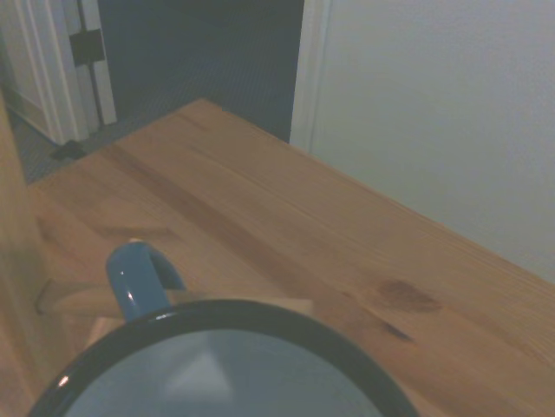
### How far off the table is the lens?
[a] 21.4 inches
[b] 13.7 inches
b

